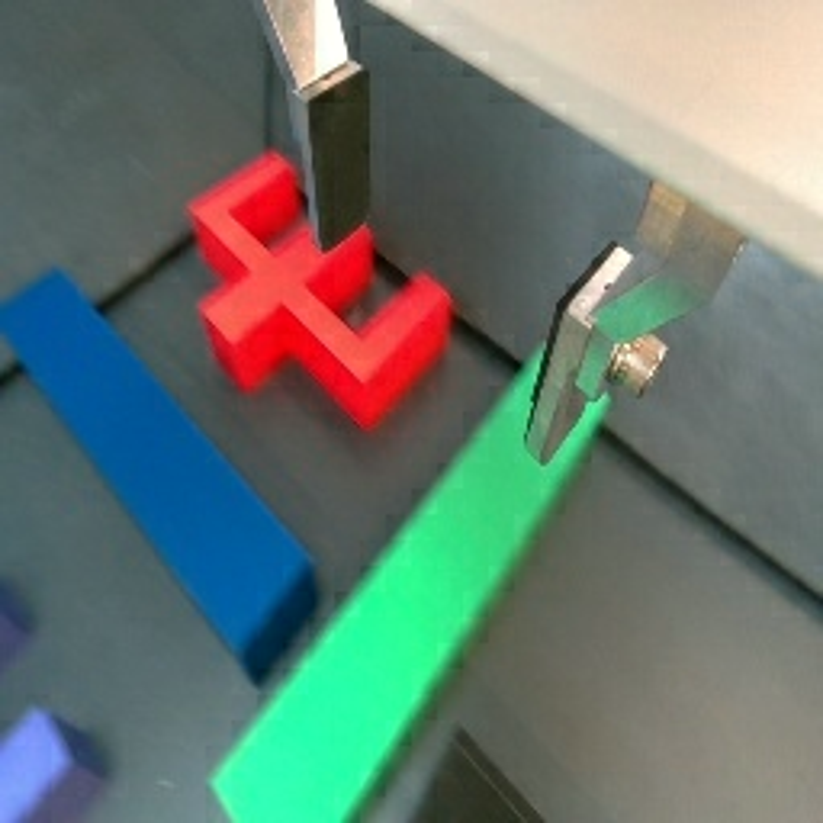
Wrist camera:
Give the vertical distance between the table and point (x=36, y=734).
Approx. 3.0 cm

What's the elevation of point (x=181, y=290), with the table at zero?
Approx. 0.0 cm

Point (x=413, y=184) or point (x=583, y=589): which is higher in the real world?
Point (x=413, y=184)

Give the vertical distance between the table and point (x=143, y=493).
Approx. 3.7 cm

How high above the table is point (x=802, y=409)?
Approx. 4.4 cm

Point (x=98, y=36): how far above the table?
Approx. 8.2 cm

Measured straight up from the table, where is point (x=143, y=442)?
Approx. 3.7 cm

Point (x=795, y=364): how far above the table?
Approx. 5.3 cm

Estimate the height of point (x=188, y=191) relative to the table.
Approx. 1.9 cm

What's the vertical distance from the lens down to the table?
Approx. 21.8 cm

